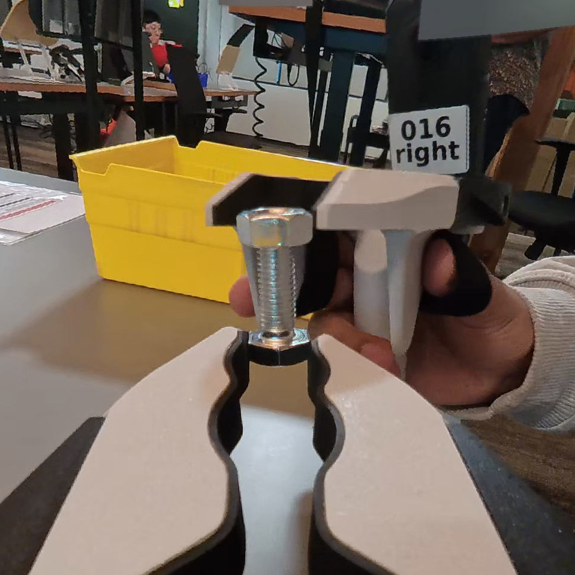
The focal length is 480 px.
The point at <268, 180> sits 16.3 cm from the camera.
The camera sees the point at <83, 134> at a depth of 329.1 cm.
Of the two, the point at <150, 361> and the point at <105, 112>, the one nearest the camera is the point at <150, 361>.
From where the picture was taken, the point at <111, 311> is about 39.2 cm away.
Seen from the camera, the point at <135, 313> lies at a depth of 39.5 cm.
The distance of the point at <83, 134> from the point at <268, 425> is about 342.8 cm.
